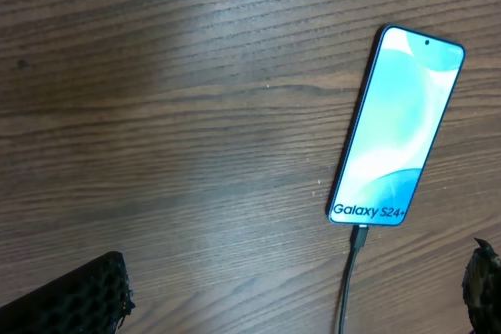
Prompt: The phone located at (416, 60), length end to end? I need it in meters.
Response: Best guess, 0.156 m.

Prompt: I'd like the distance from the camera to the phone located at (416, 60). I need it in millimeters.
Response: About 236 mm.

